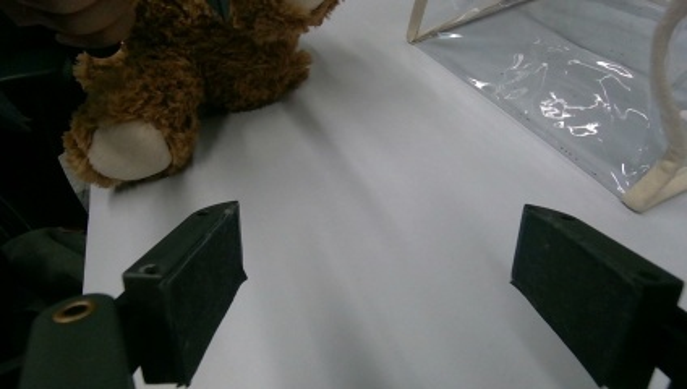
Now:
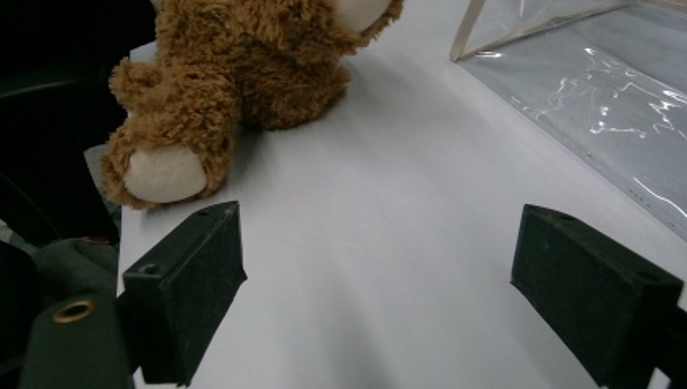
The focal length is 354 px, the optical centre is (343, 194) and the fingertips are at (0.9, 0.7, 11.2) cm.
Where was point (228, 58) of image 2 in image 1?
[188, 40]
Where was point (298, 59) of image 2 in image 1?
[255, 38]
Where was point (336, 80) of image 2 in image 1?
[296, 62]
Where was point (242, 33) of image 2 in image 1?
[200, 15]
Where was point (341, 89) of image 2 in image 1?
[302, 71]
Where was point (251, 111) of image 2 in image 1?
[215, 92]
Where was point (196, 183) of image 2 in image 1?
[161, 160]
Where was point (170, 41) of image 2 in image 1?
[130, 25]
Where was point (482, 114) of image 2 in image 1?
[440, 93]
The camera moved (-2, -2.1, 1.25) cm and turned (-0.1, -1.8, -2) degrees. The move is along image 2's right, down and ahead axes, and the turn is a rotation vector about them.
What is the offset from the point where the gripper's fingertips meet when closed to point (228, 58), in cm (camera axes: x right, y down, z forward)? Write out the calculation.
Match in image 1: (188, 40)
Lens distortion: small
Without the rotation = (188, 40) rotated by (0.1, 1.8, 2) degrees = (206, 36)
Disparity in x = 206 - 228 = -22 px
Pixels from centre = 206 - 343 = -137 px
Depth = (focal length * move right - pixels from centre * move ahead) / disparity = (354 * (-2) - (-137) * 1.25) / (-22) = (-708 - (-171.25)) / (-22) = -536.75 / (-22) = 24.4 cm
Right of the camera = (x - centre x) * depth / focal length = (228 - 343) * 24.4 / 354 = -7.9 cm
Down from the camera = (y - centre y) * depth / focal length = (58 - 194) * 24.4 / 354 = -9.4 cm
Offset = (right, down, depth) - fingertips = (-7.9, -9.4, 24.4) - (0.9, 0.7, 11.2) = (-8.8, -10.1, 13.2) cm
Between the fingers? no
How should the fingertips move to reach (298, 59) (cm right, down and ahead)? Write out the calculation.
Match in image 1: (255, 38)
Lens distortion: small
Without the rotation = (255, 38) rotated by (0.1, 1.8, 2) degrees = (272, 36)
Disparity in x = 272 - 298 = -26 px
Pixels from centre = 272 - 343 = -71 px
Depth = (focal length * move right - pixels from centre * move ahead) / disparity = (354 * (-2) - (-71) * 1.25) / (-26) = (-708 - (-88.75)) / (-26) = -619.25 / (-26) = 23.8 cm
Right of the camera = (x - centre x) * depth / focal length = (298 - 343) * 23.8 / 354 = -3.0 cm
Down from the camera = (y - centre y) * depth / focal length = (59 - 194) * 23.8 / 354 = -9.1 cm
Offset = (right, down, depth) - fingertips = (-3.0, -9.1, 23.8) - (0.9, 0.7, 11.2) = (-3.9, -9.8, 12.6) cm
Between the fingers? no
